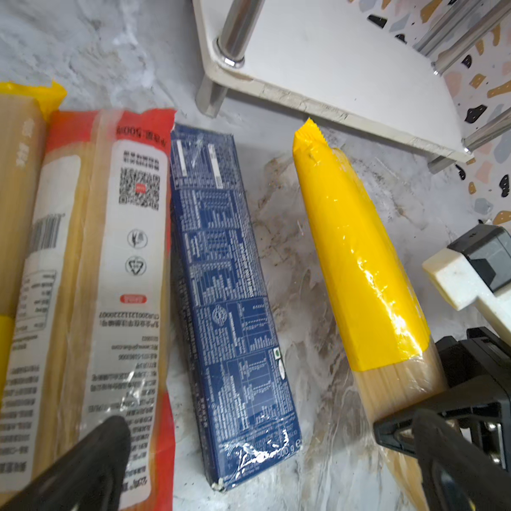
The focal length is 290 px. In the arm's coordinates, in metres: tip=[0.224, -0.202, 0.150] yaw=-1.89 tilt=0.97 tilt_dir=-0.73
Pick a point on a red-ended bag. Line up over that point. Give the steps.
Red-ended bag: pixel (116, 265)
Where the gripper would land: (167, 413)
Gap right in the picture ≈ -0.053 m
Gap up in the picture ≈ 0.073 m
Picture right, in the arm's axes = (cos(yaw), sin(yaw)) = (cos(-1.89), sin(-1.89)) = (-0.314, -0.949)
Picture up, in the arm's axes = (-sin(yaw), cos(yaw)) = (0.949, -0.314)
Move = gap right × picture right + gap up × picture up = -0.053 × (-0.314, -0.949) + 0.073 × (0.949, -0.314) = (0.086, 0.027) m
Target = tip + move = (0.224, -0.202) + (0.086, 0.027) = (0.310, -0.175) m
Distance to move = √(0.086² + 0.027²) = 0.090 m
Already lined up (within 0.02 m)? 0.090 ≥ 0.02, so no
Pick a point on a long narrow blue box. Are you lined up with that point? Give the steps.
Long narrow blue box: pixel (227, 300)
Where the gripper would land: (167, 413)
Gap right in the picture ≈ 0.026 m
Gap up in the picture ≈ 0.073 m
Picture right, in the arm's axes = (cos(yaw), sin(yaw)) = (cos(-1.89), sin(-1.89)) = (-0.314, -0.949)
Picture up, in the arm's axes = (-sin(yaw), cos(yaw)) = (0.949, -0.314)
Move = gap right × picture right + gap up × picture up = 0.026 × (-0.314, -0.949) + 0.073 × (0.949, -0.314) = (0.061, -0.048) m
Target = tip + move = (0.224, -0.202) + (0.061, -0.048) = (0.285, -0.250) m
Distance to move = √(0.061² + (-0.048)²) = 0.078 m
Lined up (within 0.02 m)? 0.078 ≥ 0.02, so no
